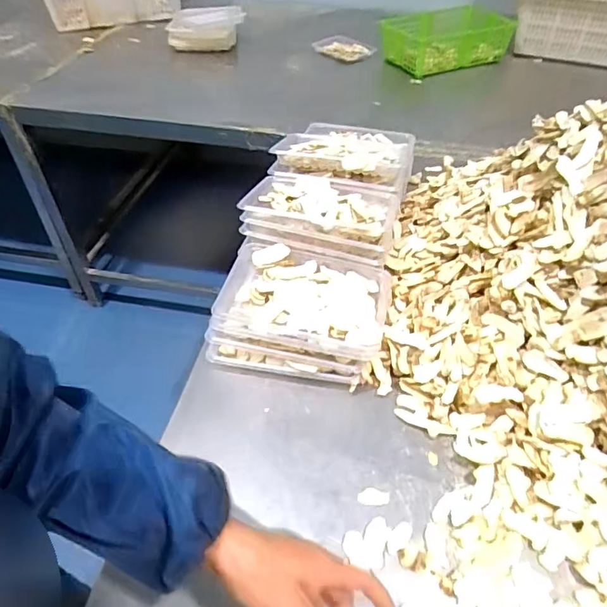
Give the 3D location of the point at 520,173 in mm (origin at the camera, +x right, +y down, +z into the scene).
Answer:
(308, -184, 692)

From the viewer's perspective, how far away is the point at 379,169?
748 mm

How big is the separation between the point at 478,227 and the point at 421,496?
0.368m

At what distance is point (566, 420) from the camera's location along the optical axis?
0.524 meters

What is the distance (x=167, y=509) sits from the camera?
0.335 m

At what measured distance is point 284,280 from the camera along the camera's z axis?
0.651m

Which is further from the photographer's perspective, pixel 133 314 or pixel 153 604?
pixel 133 314

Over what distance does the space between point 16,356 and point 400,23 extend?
1.471 meters

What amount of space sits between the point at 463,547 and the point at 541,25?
4.593 feet

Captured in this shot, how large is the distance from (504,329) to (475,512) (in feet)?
0.726

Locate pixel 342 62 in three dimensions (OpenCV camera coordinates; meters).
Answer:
(0.118, -0.730, 1.475)

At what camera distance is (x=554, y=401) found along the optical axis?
0.540 meters

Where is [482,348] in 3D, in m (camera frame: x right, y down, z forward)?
(0.224, 0.057, 0.611)

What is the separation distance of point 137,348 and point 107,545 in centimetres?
155.1

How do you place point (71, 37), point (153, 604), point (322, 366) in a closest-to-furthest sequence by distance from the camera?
point (153, 604) < point (322, 366) < point (71, 37)

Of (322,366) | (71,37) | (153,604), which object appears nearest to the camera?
(153,604)

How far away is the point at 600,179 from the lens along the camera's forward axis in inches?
23.21

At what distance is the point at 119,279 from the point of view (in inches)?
65.02

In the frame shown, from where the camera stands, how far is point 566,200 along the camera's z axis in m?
0.605

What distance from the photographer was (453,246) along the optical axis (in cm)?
69.8

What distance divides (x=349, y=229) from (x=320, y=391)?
0.715ft

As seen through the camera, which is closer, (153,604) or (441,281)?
(153,604)

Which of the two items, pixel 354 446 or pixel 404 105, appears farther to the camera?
pixel 404 105
